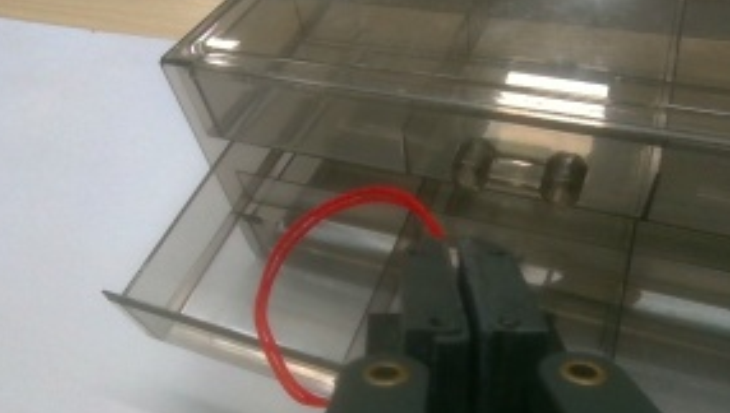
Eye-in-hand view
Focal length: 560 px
### Where along the depth axis is point 1,279, counting from the camera?
27.4 cm.

### Please report the distance between the lens and point 75,131.
34.3 cm.

### does point 218,210 sit further than 50 cm away from the lens
Write 1 for yes and 0 for no.
0

### Estimate the camera's range to point 335,370.
14.2 cm.

### So is point 611,388 further from the camera than 3 cm, would you say? Write 1 for yes and 0 for no.
1

### dist point 75,131 to point 504,297?
32.9 cm.

### Point 62,8 closer than 30 cm to the lens? Write 1 for yes and 0 for no.
0

### How far away from the viewer does point 504,297 sit?
8.1 cm.

